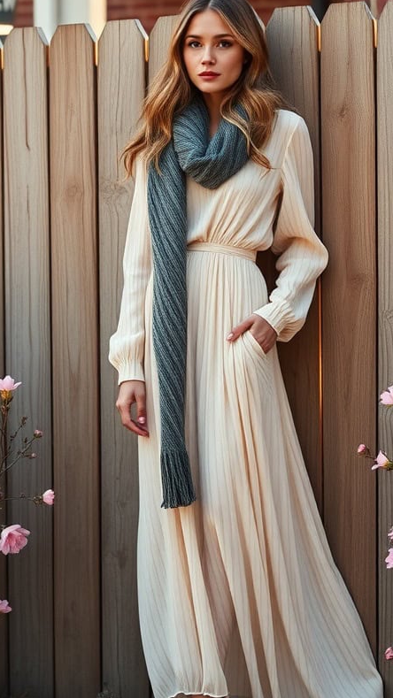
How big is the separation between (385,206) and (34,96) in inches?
47.5

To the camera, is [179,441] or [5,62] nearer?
[179,441]

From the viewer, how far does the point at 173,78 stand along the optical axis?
3.39 m

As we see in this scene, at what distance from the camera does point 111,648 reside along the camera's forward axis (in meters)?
3.81

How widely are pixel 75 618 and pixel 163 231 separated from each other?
4.47 feet

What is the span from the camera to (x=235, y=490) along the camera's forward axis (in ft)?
10.7

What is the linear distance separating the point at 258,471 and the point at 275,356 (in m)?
0.35

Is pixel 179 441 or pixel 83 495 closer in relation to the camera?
pixel 179 441

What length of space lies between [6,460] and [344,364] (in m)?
1.19

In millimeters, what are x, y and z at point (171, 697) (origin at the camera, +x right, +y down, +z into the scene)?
(-73, 1009, 3419)

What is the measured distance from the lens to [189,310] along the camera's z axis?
3341 millimetres

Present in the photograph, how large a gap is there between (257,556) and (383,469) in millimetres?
472

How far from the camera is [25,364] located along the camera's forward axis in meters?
3.92

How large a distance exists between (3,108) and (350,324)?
135cm

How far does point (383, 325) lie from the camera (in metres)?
3.44

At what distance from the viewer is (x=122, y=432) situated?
378 centimetres

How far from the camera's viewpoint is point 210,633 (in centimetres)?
325

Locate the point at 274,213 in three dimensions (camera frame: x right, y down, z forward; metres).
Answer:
(0.22, -0.39, 3.41)

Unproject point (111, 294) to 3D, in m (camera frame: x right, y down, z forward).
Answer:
(-0.27, -0.17, 3.78)

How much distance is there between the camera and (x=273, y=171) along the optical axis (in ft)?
10.9
